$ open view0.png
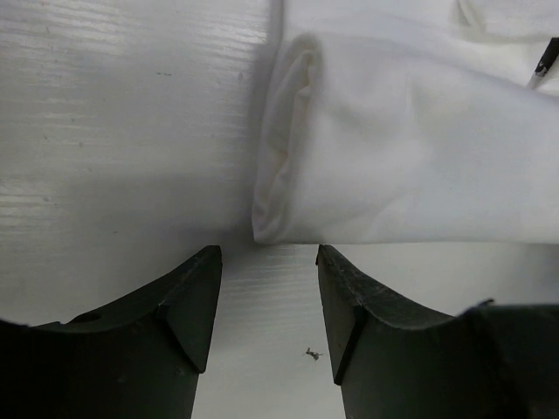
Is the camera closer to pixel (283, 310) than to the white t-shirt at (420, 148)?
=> No
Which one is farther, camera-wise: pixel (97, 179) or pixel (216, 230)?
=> Pixel (216, 230)
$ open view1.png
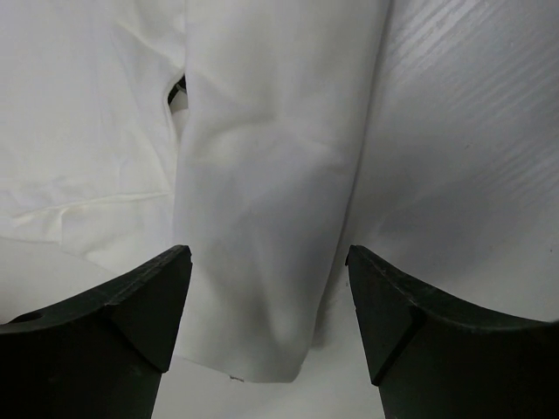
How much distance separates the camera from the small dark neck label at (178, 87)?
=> 19.0 cm
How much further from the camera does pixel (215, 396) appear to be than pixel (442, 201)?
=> 9.6 cm
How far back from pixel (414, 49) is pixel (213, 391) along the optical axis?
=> 10.7 cm
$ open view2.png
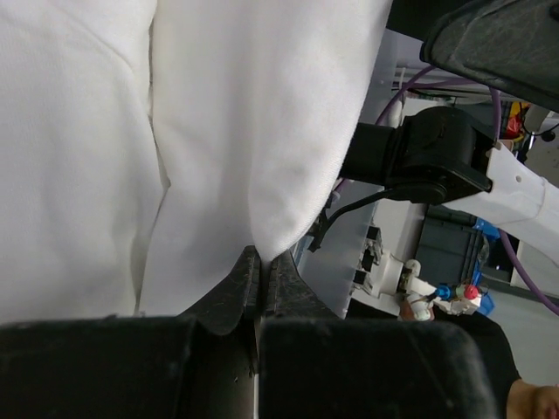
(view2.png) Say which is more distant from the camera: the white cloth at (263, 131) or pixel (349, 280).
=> Pixel (349, 280)
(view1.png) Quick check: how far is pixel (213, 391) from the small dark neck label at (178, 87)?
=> 21.4 cm
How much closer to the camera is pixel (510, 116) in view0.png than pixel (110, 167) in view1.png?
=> 8.7 cm
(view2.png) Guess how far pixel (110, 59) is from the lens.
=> 11.5 cm
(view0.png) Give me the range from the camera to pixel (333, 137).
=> 11.5 cm
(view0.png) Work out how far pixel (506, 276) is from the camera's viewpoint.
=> 23.9 cm
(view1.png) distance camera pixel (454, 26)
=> 14.0 cm
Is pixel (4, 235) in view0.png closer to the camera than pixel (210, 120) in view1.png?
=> Yes
